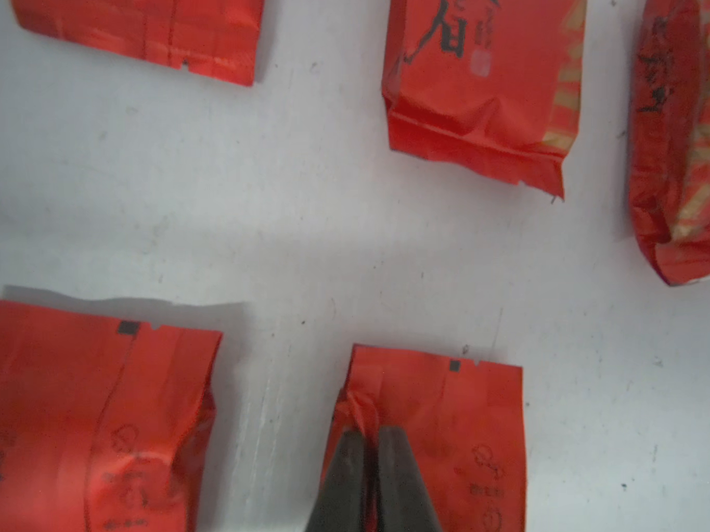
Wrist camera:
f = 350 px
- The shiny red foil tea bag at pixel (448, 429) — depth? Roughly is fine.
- 4 inches
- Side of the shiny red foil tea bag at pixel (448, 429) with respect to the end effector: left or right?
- right
